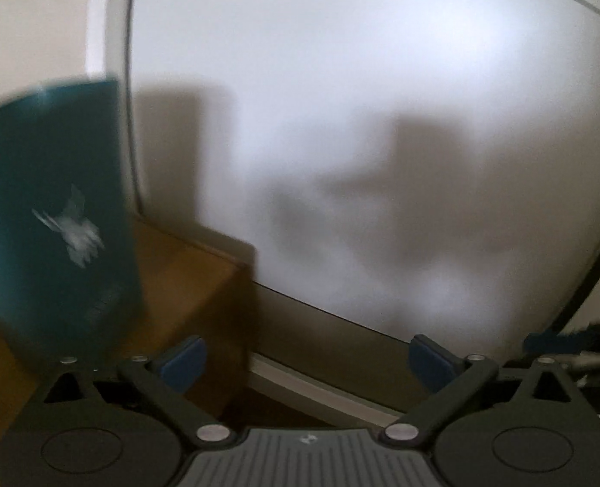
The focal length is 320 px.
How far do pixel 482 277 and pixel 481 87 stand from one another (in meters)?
0.255

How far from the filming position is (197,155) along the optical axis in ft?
1.663

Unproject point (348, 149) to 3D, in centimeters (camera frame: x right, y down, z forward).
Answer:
(6.1, -12.0, 39.1)

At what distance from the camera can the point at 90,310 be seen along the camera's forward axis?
0.278 meters

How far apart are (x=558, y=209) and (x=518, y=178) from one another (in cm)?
6.9

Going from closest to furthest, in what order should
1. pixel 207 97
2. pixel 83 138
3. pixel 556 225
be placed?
pixel 83 138 → pixel 556 225 → pixel 207 97

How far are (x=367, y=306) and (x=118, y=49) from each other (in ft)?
2.192

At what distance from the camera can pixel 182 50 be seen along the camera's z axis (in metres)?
0.410

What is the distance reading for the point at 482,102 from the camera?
0.929 feet

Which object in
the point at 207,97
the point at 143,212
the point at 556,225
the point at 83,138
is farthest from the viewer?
the point at 143,212

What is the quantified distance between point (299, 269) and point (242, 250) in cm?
11.4

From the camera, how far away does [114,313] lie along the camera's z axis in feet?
1.048

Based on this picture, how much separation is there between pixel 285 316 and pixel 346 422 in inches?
13.48

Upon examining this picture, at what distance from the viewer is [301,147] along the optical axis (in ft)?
1.376

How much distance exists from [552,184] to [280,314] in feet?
1.744

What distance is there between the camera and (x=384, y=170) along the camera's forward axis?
384 mm

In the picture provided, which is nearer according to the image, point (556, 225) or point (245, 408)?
point (556, 225)

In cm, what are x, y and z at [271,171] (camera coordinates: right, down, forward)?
(-4.2, -10.6, 46.0)

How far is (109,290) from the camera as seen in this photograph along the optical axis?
0.304 m

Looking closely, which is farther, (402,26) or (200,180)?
(200,180)

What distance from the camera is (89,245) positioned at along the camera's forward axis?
260 millimetres

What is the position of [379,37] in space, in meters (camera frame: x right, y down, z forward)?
(0.085, -0.236, 0.297)

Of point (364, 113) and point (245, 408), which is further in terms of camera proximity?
point (245, 408)
